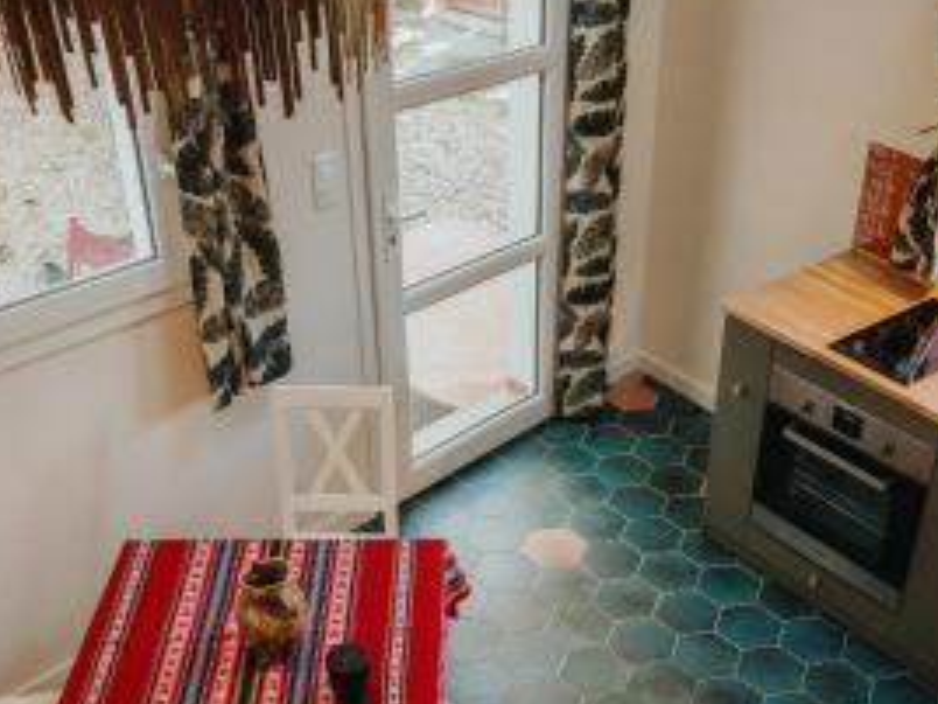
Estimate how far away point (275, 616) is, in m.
2.514
